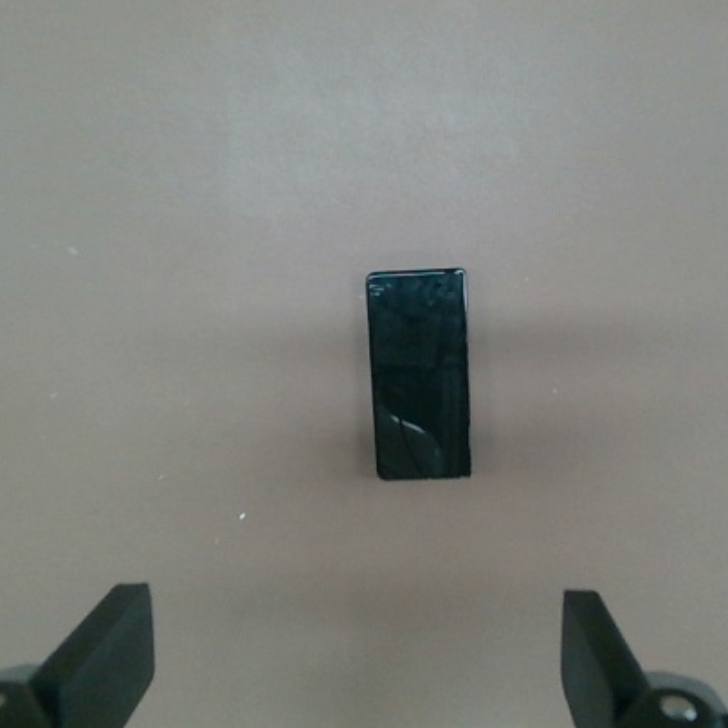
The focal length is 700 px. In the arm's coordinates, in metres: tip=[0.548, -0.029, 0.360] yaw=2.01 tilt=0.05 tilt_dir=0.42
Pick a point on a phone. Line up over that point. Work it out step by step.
Phone: pixel (418, 341)
Where the gripper would land: (391, 355)
Error right in the picture: about 0.020 m
Error up in the picture: about 0.010 m
Picture right, in the arm's axes = (cos(yaw), sin(yaw)) = (cos(2.01), sin(2.01)) = (-0.425, 0.905)
Picture up, in the arm's axes = (-sin(yaw), cos(yaw)) = (-0.905, -0.425)
Move = error right * picture right + error up * picture up = 0.020 * (-0.425, 0.905) + 0.010 * (-0.905, -0.425) = (-0.018, 0.014) m
New position = tip + move = (0.548, -0.029) + (-0.018, 0.014) = (0.530, -0.015) m
Distance to move = sqrt((-0.018)^2 + 0.014^2) = 0.023 m
Lined up already (within 0.02 m)? 0.023 >= 0.02, so no
